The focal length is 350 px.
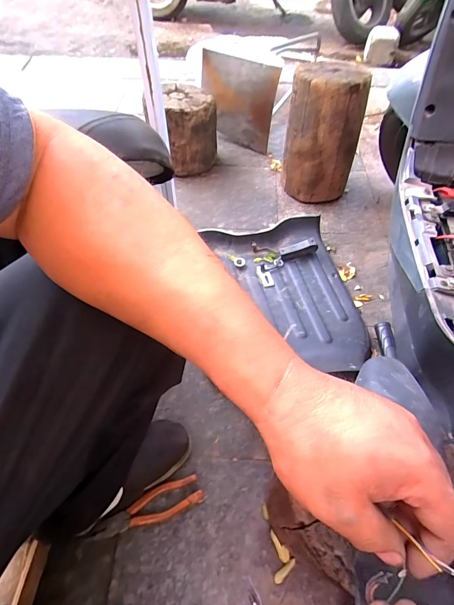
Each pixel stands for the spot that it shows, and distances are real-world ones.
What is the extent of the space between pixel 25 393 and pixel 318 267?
74.1 centimetres

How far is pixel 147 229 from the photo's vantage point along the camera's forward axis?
9.41 inches

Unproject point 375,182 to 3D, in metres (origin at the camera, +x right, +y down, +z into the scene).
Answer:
(0.499, -0.405, 1.166)

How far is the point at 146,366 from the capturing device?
0.324 m

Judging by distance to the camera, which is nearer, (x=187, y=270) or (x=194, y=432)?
(x=187, y=270)

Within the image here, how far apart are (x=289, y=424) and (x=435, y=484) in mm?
86

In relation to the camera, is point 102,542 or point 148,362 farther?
point 102,542

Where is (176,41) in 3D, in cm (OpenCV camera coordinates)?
(-32.0, -166.1, 220.3)

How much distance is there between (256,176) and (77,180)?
1003 millimetres

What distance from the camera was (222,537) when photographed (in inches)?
22.46

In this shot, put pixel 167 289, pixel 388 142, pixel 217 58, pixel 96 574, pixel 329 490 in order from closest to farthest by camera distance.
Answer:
pixel 329 490, pixel 167 289, pixel 96 574, pixel 388 142, pixel 217 58

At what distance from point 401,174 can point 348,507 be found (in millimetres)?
610

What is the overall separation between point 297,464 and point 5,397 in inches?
8.74

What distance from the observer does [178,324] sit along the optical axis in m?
0.226

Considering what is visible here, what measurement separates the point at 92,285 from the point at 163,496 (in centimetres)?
49.6

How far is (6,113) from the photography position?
0.214 m

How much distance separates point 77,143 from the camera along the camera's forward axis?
0.241 m

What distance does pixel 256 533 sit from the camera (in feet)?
1.886

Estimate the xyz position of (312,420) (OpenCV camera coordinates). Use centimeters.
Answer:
(5.0, 6.9, 20.2)

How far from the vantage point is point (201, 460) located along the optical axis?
2.090 ft

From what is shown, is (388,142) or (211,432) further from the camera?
(388,142)

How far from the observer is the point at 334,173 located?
0.986 metres

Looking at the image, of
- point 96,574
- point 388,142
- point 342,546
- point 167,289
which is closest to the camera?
point 167,289
